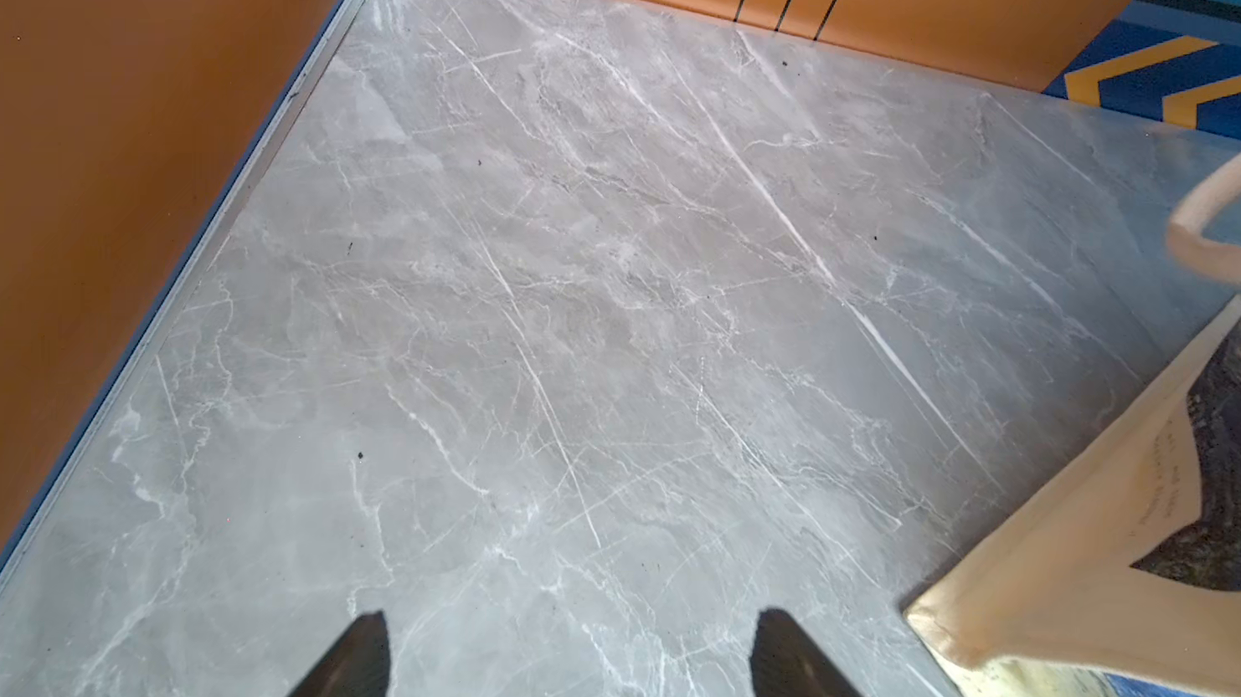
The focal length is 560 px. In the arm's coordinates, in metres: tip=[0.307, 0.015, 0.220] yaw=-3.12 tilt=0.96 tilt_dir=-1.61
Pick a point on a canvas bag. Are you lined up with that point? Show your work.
Canvas bag: pixel (1238, 561)
Going straight down, the gripper lands at: (541, 643)
Offset right in the image: about 0.247 m
Offset up in the image: about 0.025 m
Image right, in the arm's axes = (cos(yaw), sin(yaw)) = (cos(-3.12), sin(-3.12)) = (-1.000, -0.022)
Image up, in the arm's axes = (-sin(yaw), cos(yaw)) = (0.022, -1.000)
Move = offset right * image right + offset up * image up = 0.247 * (-1.000, -0.022) + 0.025 * (0.022, -1.000) = (-0.246, -0.030) m
Target = tip + move = (0.307, 0.015) + (-0.246, -0.030) = (0.061, -0.015) m
Distance to move = sqrt((-0.246)^2 + (-0.030)^2) = 0.248 m
Lined up (within 0.02 m)? 0.248 >= 0.02, so no
